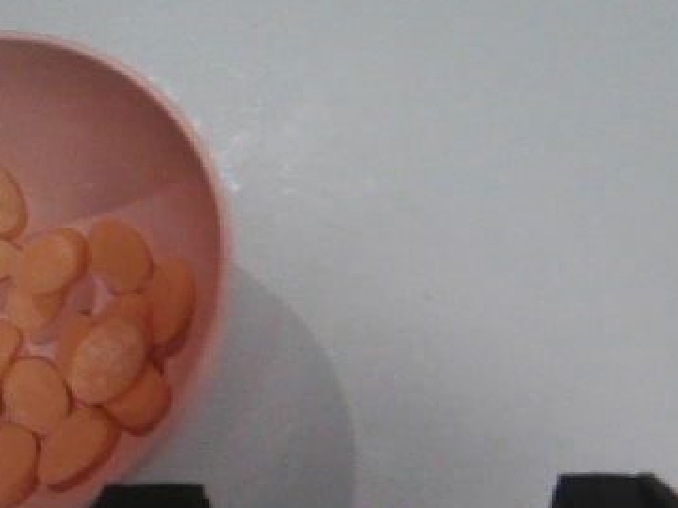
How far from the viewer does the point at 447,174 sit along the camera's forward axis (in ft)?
0.965

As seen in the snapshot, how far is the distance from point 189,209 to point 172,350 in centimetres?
4.2

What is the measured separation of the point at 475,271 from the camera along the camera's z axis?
0.281 m

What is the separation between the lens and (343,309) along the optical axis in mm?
281

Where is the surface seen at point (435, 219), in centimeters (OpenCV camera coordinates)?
(3.0, -1.1, 28.9)

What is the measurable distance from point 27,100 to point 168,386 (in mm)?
93

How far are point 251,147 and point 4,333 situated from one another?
0.312ft

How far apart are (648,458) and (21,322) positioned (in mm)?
186

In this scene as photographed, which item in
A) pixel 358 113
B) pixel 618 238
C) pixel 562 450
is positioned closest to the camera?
pixel 562 450

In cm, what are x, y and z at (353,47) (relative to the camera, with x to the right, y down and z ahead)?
(0.5, -6.9, 31.4)

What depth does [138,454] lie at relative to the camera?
21.2 centimetres

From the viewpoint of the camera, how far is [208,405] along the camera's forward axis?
272mm

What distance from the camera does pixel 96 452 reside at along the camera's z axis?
0.822 feet

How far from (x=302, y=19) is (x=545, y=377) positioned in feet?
0.478

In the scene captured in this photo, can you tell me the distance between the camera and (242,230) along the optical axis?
0.293m

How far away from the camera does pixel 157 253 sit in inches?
11.19

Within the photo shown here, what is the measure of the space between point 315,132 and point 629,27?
109mm

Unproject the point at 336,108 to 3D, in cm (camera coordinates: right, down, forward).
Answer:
(-0.1, -4.8, 30.6)

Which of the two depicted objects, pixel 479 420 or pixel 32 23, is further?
pixel 32 23

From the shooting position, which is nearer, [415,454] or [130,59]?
[415,454]

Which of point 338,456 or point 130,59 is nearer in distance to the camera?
point 338,456

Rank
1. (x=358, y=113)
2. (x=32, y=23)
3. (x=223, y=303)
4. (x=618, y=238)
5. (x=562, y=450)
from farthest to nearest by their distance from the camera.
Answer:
(x=32, y=23)
(x=358, y=113)
(x=618, y=238)
(x=562, y=450)
(x=223, y=303)

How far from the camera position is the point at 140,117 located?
0.261 m
